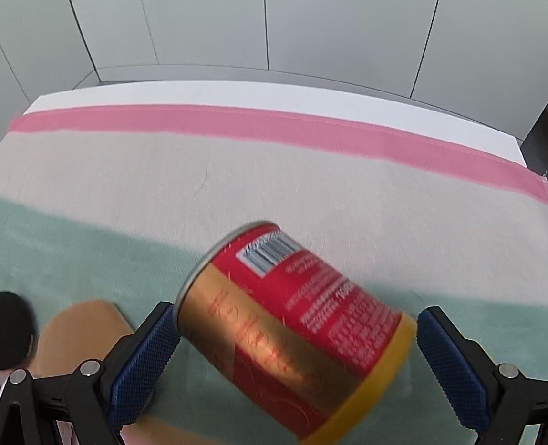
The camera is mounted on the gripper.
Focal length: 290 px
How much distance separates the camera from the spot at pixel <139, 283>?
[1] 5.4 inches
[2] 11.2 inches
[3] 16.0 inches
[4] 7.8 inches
[1] 5.4 inches
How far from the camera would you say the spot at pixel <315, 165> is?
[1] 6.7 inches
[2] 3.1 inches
[1] 6.7 inches
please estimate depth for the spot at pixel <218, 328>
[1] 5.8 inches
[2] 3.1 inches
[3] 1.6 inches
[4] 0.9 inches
[2] 3.1 inches
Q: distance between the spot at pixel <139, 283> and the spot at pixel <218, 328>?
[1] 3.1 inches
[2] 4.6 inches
[1] 3.1 inches
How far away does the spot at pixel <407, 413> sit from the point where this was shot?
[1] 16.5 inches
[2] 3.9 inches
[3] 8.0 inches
[2] 3.9 inches
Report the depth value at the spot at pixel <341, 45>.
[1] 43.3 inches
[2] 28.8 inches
[2] 28.8 inches
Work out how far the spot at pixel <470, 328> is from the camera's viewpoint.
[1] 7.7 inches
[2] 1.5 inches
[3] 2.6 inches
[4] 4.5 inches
[4] 4.5 inches
